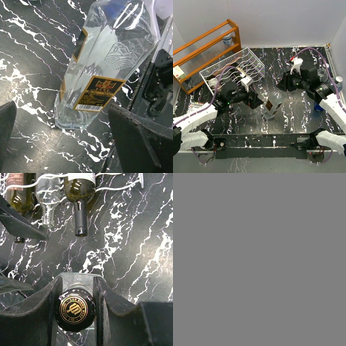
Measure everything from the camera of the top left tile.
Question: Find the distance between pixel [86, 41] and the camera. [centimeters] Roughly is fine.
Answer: Maybe 17 cm.

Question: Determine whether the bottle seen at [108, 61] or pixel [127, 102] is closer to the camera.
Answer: The bottle seen at [108, 61] is in front.

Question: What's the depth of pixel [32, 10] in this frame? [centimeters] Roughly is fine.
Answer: Somewhere near 33 cm.

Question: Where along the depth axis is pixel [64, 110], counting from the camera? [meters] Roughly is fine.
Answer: Roughly 0.23 m from the viewpoint.

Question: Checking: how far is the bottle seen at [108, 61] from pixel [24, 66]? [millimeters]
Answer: About 186 mm, straight-line.

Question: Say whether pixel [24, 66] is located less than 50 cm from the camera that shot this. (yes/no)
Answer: yes

